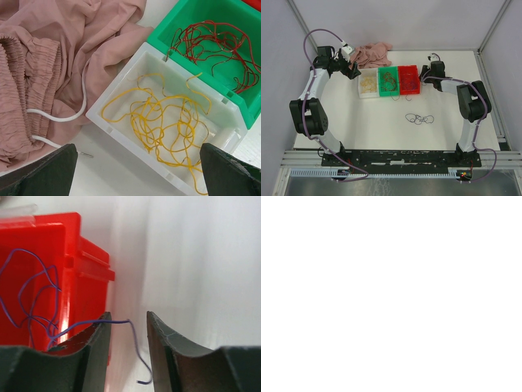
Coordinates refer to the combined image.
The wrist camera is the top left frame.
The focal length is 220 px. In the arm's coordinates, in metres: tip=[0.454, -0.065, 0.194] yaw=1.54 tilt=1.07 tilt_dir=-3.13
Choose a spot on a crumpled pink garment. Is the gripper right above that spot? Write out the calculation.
Crumpled pink garment: at (25, 65)
Where the gripper would land: (145, 153)
Gap right in the image: about -0.165 m
Gap up in the image: about 0.121 m
Image right, in the arm's axes = (cos(yaw), sin(yaw)) = (cos(1.54), sin(1.54)) = (0.031, 1.000)
Image up, in the arm's axes = (-sin(yaw), cos(yaw)) = (-1.000, 0.031)
Move = gap right * image right + gap up * image up = -0.165 * (0.031, 1.000) + 0.121 * (-1.000, 0.031) = (-0.126, -0.161) m
New position = tip + move = (0.454, -0.065) + (-0.126, -0.161) = (0.328, -0.226) m
Distance to move = sqrt((-0.126)^2 + (-0.161)^2) = 0.204 m
Lined up (within 0.02 m)? 0.204 >= 0.02, so no
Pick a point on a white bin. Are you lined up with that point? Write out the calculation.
White bin: at (117, 79)
Where the gripper would land: (145, 153)
Gap right in the image: about -0.033 m
Gap up in the image: about 0.090 m
Image right, in the arm's axes = (cos(yaw), sin(yaw)) = (cos(1.54), sin(1.54)) = (0.031, 1.000)
Image up, in the arm's axes = (-sin(yaw), cos(yaw)) = (-1.000, 0.031)
Move = gap right * image right + gap up * image up = -0.033 * (0.031, 1.000) + 0.090 * (-1.000, 0.031) = (-0.091, -0.030) m
New position = tip + move = (0.454, -0.065) + (-0.091, -0.030) = (0.363, -0.095) m
Distance to move = sqrt((-0.091)^2 + (-0.030)^2) = 0.096 m
Lined up (within 0.02 m)? 0.096 >= 0.02, so no
